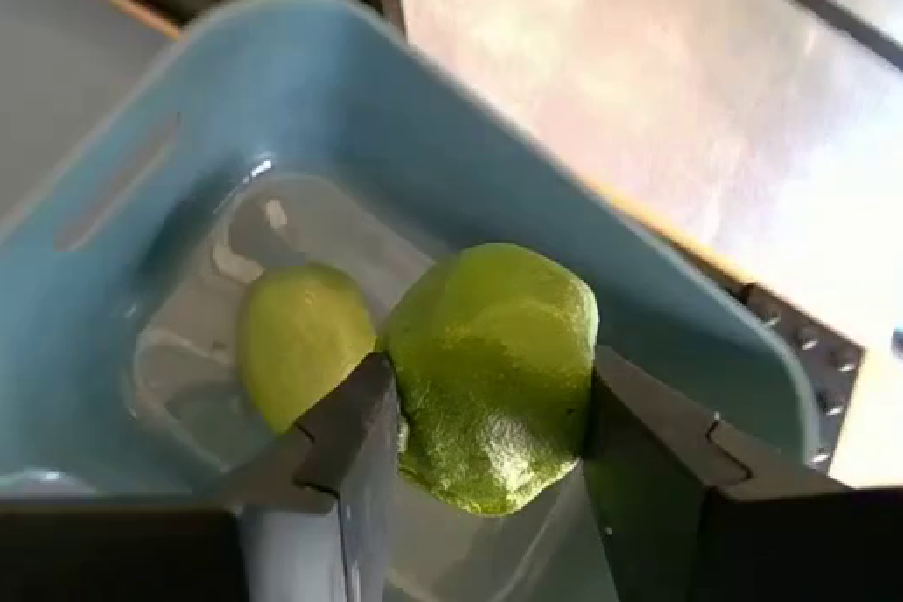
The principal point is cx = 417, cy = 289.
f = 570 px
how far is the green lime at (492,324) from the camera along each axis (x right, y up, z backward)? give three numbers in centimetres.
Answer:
(1.2, -0.6, -9.2)
